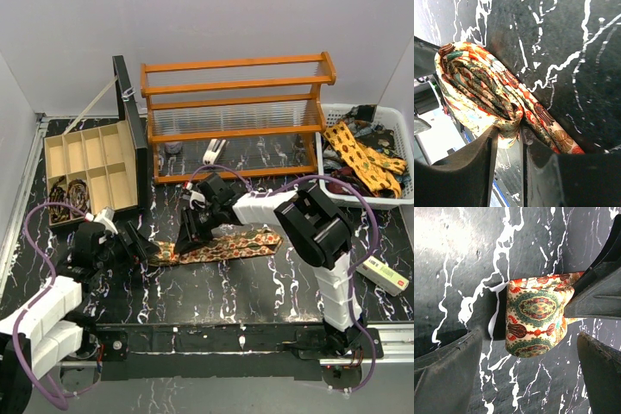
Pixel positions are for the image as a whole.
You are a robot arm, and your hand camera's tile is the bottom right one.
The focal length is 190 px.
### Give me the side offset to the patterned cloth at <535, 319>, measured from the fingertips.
0.6 centimeters to the right

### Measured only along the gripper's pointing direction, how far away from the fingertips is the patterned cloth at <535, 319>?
1.4 centimeters

